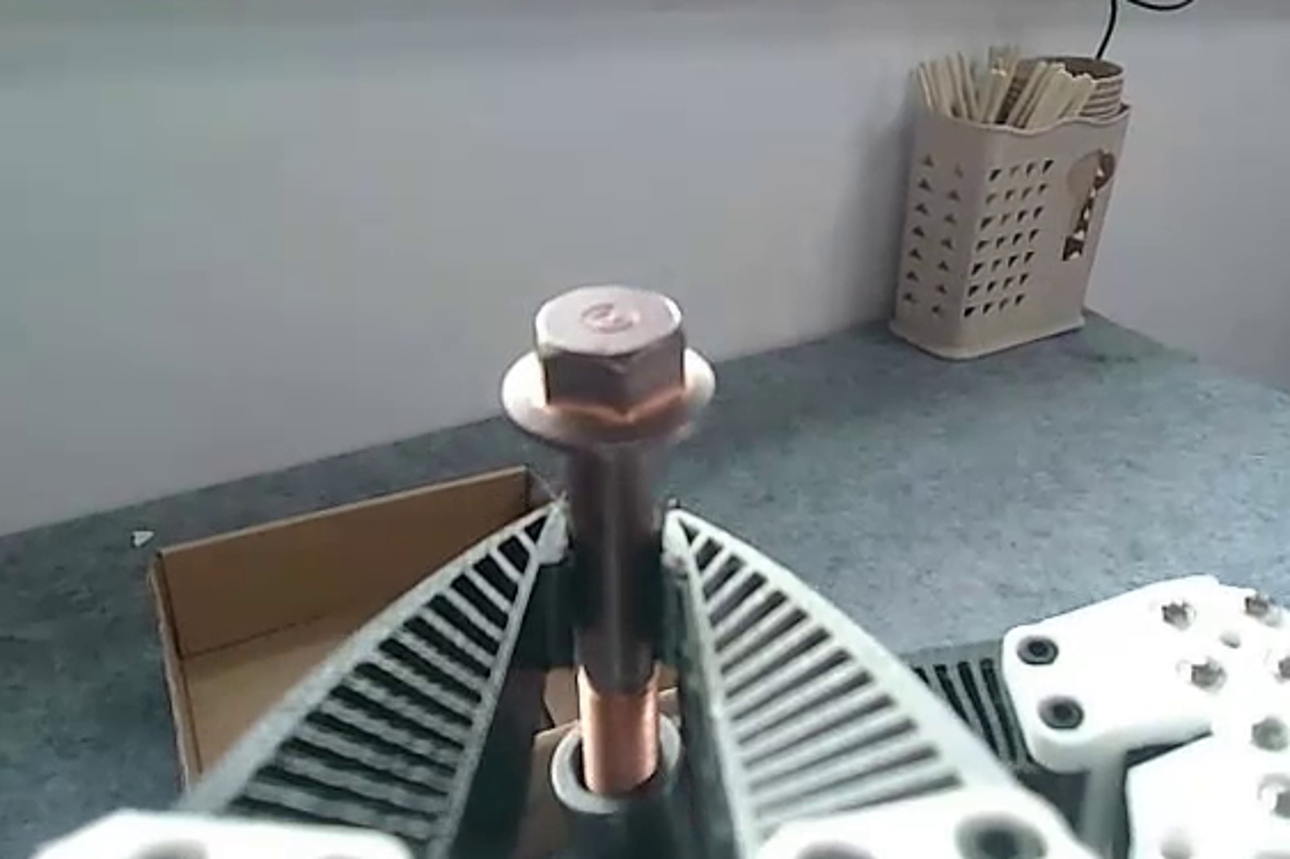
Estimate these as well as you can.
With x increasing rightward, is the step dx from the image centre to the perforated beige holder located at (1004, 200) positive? yes
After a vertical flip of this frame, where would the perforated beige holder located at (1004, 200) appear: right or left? right
